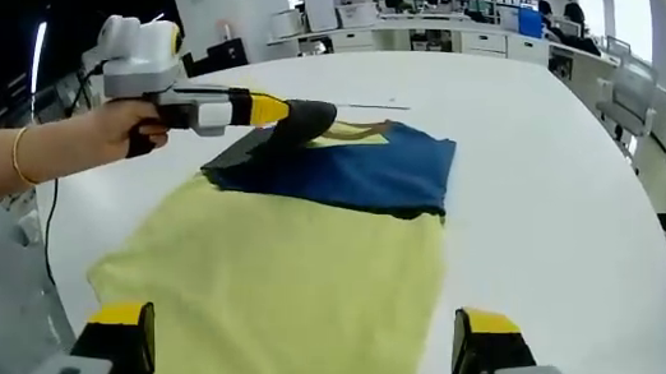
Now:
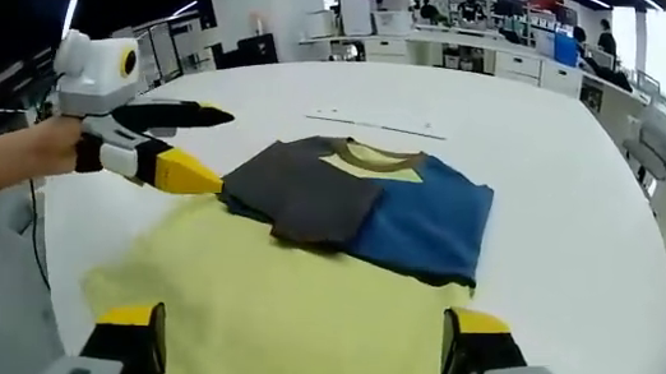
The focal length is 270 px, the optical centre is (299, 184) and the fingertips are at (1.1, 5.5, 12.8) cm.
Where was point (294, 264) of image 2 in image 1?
[283, 221]
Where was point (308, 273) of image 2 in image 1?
[296, 227]
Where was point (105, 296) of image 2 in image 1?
[111, 278]
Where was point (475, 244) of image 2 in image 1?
[441, 183]
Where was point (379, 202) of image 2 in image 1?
[352, 162]
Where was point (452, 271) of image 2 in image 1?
[422, 203]
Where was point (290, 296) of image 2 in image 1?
[283, 246]
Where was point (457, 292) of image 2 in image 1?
[429, 222]
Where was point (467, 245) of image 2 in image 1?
[434, 184]
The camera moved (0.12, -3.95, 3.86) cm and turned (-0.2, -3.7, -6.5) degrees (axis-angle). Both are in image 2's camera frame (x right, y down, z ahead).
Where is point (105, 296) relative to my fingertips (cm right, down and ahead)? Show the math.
Match in image 1: (111, 278)
Lens distortion: too large to triangulate
Depth by eye ≈ 22.4 cm
Right of the camera ≈ -21.7 cm
Down from the camera ≈ 12.6 cm
Offset = (right, down, depth) − fingertips = (-21.7, 12.6, 22.4) − (1.1, 5.5, 12.8) = (-22.8, 7.1, 9.6) cm
Between the fingers? no
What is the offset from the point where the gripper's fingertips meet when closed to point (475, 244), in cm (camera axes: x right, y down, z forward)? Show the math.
Match in image 1: (441, 183)
Lens distortion: too large to triangulate
Depth by eye ≈ 21.0 cm
Right of the camera ≈ 16.5 cm
Down from the camera ≈ 5.7 cm
Offset = (right, down, depth) − fingertips = (16.5, 5.7, 21.0) − (1.1, 5.5, 12.8) = (15.4, 0.2, 8.2) cm
Between the fingers? no
